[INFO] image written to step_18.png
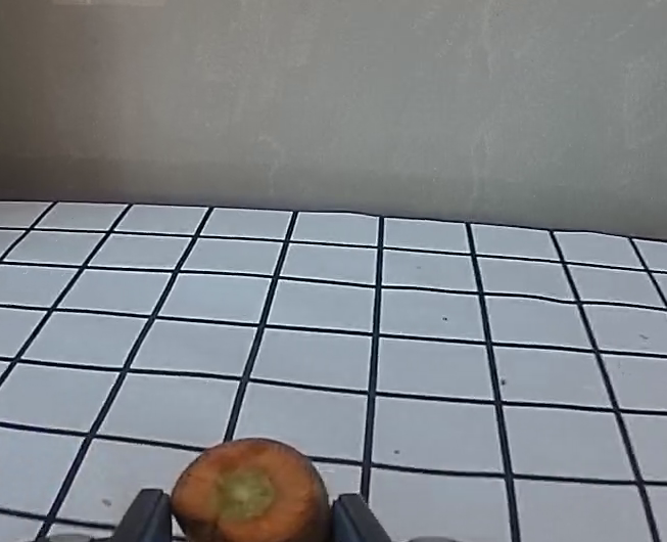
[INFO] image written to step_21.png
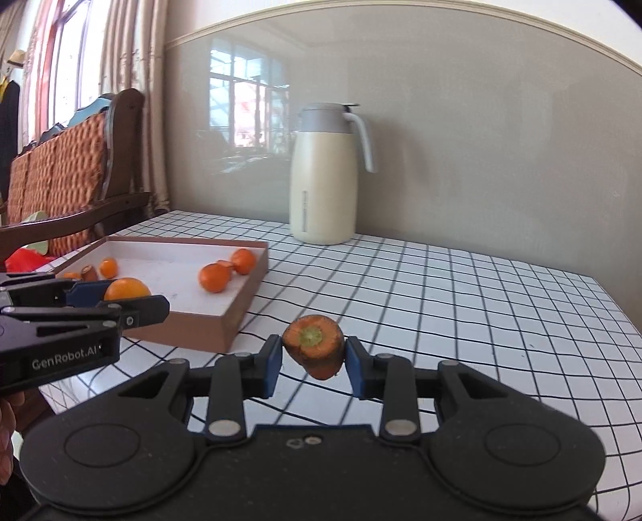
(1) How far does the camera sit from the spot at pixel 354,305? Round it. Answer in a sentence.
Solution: The image puts the spot at pixel 354,305 at a depth of 38 cm.
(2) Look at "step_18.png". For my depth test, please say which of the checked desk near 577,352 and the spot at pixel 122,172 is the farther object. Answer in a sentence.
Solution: Between the checked desk near 577,352 and the spot at pixel 122,172, the more distant from the lens is the spot at pixel 122,172.
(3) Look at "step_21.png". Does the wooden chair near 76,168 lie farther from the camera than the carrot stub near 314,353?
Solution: Yes.
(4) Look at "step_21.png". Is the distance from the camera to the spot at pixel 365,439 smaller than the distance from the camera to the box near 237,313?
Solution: Yes.
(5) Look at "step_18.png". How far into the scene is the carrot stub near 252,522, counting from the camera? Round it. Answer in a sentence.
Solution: The estimated depth of the carrot stub near 252,522 from the camera is 13 cm.
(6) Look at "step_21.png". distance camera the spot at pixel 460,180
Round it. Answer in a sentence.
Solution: Measured from the camera, the spot at pixel 460,180 is 55 cm away.
